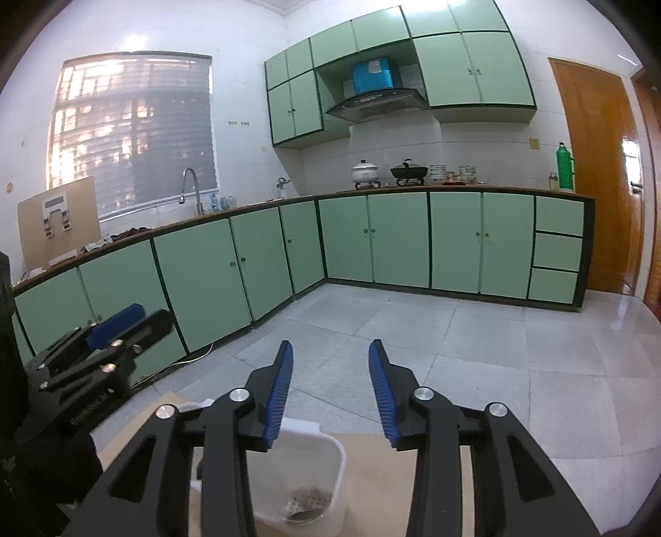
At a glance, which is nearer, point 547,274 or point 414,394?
point 414,394

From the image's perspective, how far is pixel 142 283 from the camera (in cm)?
102.6

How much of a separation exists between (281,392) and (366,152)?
98.96 inches

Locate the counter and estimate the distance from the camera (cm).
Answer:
(380,475), 21.2 cm

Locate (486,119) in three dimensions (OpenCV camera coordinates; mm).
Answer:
(1221, -1275, 1405)

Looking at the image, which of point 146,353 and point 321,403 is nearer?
point 321,403

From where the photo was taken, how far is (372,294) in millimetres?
1950

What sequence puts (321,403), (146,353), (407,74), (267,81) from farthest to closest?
(267,81) → (407,74) → (146,353) → (321,403)

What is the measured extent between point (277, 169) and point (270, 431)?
8.652 ft

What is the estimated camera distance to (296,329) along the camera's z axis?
1579 mm

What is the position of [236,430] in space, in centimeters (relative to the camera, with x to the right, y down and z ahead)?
(-2.8, 4.5, 6.3)

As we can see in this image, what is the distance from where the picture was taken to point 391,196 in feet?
5.58

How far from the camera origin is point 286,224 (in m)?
1.82

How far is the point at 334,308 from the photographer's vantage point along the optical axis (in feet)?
5.92

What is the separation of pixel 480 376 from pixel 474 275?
824mm

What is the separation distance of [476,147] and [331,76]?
1498 mm

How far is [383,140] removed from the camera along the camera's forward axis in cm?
206.9

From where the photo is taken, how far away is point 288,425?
0.538 feet
